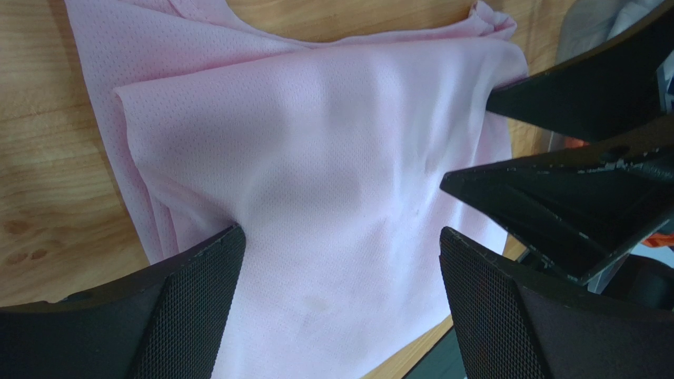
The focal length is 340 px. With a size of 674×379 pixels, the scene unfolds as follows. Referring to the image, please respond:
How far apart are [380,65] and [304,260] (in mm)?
103

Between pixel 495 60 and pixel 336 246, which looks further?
pixel 495 60

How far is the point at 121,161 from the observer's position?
115 millimetres

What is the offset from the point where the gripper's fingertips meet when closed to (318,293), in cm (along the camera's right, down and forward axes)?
(-1.2, 3.7, 4.1)

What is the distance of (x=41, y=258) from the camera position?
0.111 metres

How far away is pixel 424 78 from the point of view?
182mm

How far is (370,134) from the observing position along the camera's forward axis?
0.170 metres

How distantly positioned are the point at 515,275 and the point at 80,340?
0.322 feet

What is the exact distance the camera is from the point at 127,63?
4.24 inches

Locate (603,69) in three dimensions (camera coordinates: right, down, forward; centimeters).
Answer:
(15.0, -7.1, 19.3)

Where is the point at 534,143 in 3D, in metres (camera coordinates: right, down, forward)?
(0.195, -0.050, 0.343)

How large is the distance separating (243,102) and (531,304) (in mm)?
112

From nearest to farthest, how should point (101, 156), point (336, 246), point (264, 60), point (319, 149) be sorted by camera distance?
point (101, 156) < point (264, 60) < point (319, 149) < point (336, 246)

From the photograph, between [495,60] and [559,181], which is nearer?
[559,181]

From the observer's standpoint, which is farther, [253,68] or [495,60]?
[495,60]

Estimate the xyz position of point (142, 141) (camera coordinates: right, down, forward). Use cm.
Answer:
(-6.6, -1.7, 11.3)

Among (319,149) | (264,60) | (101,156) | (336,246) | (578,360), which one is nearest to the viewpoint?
(578,360)

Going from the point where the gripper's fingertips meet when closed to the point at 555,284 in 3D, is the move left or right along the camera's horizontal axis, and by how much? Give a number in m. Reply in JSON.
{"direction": "right", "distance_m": 0.056}

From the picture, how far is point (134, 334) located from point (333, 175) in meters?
0.109

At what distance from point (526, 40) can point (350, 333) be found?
0.850ft

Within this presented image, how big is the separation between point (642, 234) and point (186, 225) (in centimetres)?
17.8

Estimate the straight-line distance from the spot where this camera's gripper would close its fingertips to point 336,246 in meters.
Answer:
0.037

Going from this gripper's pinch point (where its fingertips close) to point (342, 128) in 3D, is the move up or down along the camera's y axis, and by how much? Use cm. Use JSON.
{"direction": "up", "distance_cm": 4.9}

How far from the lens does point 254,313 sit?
0.556 feet

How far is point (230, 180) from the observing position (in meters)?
0.135

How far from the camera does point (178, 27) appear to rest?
112 mm

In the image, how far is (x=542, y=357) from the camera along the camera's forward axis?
0.072m
